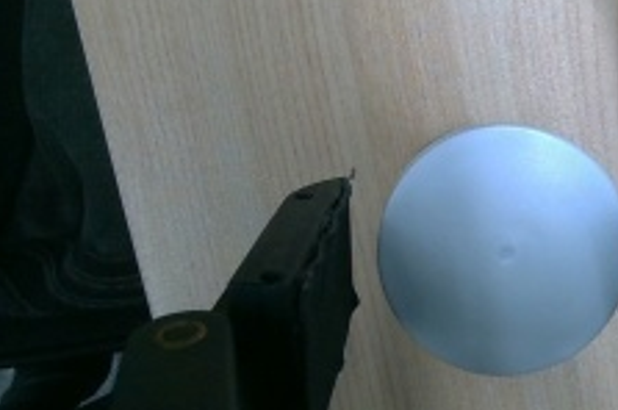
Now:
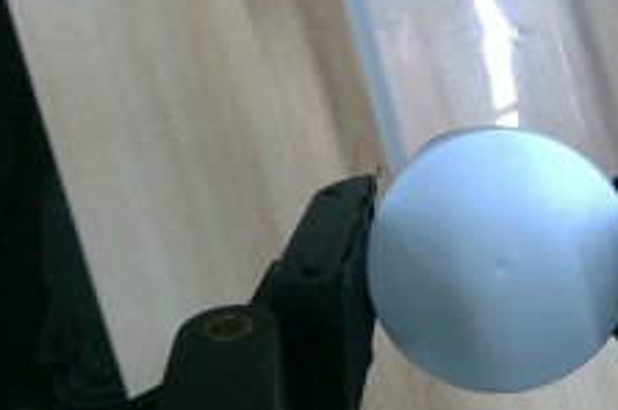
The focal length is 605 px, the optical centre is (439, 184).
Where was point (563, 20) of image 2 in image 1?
out of view
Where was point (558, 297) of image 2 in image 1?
moved
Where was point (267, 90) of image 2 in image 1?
out of view
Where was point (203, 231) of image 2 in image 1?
out of view
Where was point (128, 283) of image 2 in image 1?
[157, 81]
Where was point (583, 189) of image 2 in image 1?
moved
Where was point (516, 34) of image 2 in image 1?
out of view
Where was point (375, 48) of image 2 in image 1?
out of view
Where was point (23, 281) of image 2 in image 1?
out of view
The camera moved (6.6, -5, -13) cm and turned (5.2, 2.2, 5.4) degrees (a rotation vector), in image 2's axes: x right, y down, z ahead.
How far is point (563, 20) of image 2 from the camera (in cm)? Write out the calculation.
Same point in image 1: out of view, so can't triangulate
Depth ≈ 28.3 cm
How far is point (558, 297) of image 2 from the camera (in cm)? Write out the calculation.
Same point in image 1: it moved, so can't triangulate
Depth ≈ 8.6 cm
